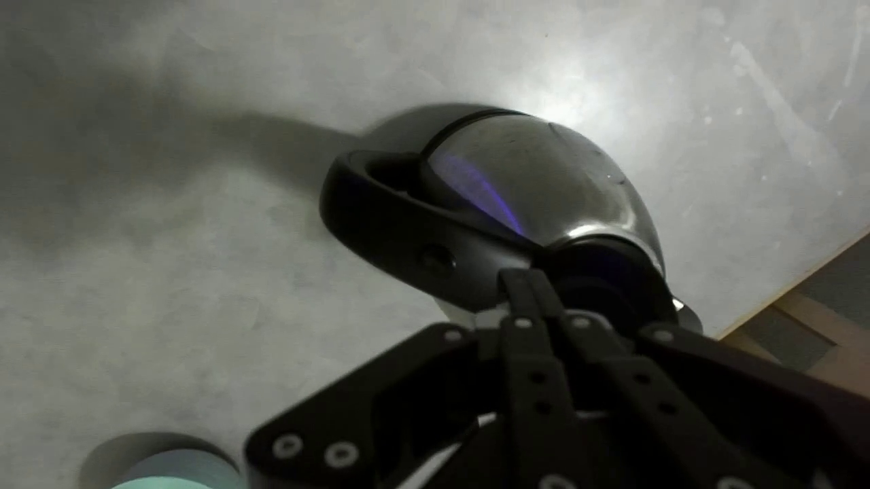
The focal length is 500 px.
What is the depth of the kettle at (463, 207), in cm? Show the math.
Real size ≈ 16.7 cm
Edges: (321, 190), (655, 230)
Size in pixels = √((655 − 321)² + (230 − 190)²) = 336 px
Depth = focal length × real size / size in pixels = 500 × 16.7 / 336 = 24.9 cm
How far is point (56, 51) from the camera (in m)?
0.383
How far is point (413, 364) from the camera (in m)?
0.108
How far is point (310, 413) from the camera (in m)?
0.094
